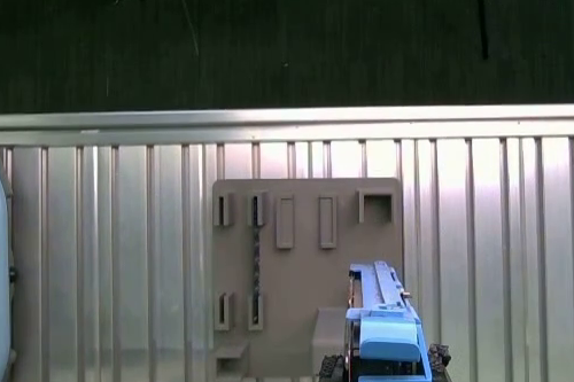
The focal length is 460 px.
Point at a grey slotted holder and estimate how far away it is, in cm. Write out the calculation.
Pixel: (295, 283)
Edges: (306, 179), (307, 376)
Size in the image = √((307 - 306)² + (376 - 179)²) = 197 px
Physical size ≈ 21.3 cm
Depth = focal length · physical size / size in the image = 460 · 21.3 / 197 = 49.7 cm
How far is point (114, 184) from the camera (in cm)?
50.0
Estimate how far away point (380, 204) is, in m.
0.49
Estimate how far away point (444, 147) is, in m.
0.51
